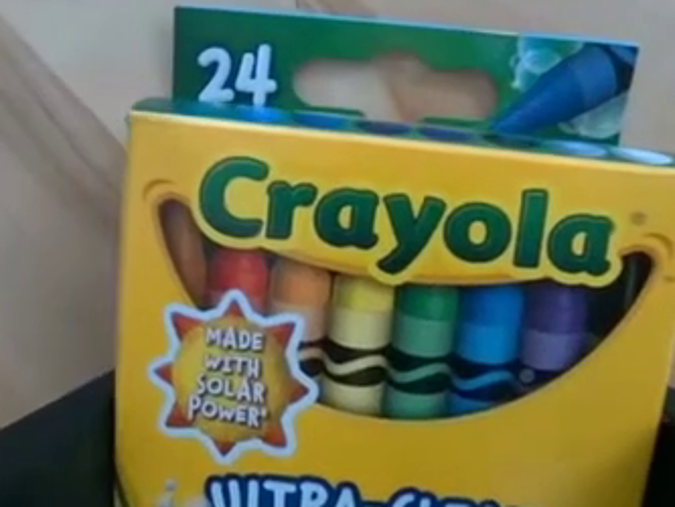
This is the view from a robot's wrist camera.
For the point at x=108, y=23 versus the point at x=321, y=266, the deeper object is the point at x=108, y=23.
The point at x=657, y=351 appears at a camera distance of 3.2 inches.
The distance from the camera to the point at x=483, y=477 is 3.2 inches.
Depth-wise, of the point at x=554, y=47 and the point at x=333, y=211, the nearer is the point at x=333, y=211.
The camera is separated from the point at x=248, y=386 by 3.2 inches.
